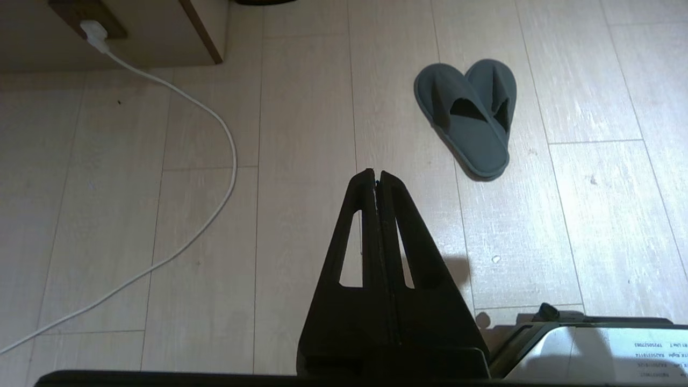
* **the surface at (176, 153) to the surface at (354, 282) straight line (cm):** 44.4
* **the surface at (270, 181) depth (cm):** 69.5
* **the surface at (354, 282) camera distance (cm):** 63.6
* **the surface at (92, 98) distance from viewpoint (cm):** 75.2
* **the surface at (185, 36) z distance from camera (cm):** 68.3
